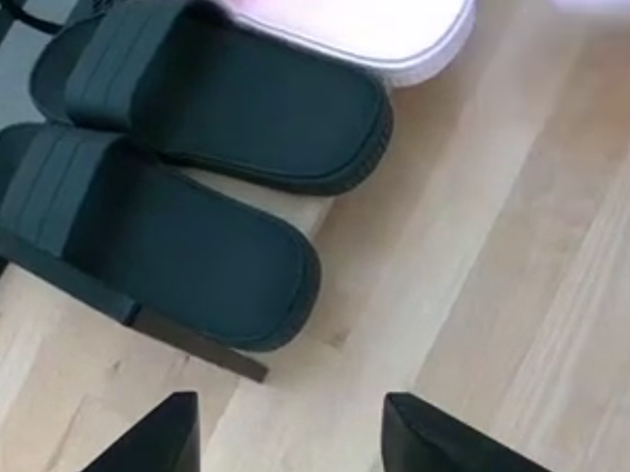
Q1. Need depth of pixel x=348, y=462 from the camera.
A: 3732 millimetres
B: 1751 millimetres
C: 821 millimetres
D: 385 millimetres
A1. D

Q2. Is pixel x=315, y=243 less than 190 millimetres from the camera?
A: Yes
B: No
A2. B

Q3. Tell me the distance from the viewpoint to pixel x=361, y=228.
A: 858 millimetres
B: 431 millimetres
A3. B

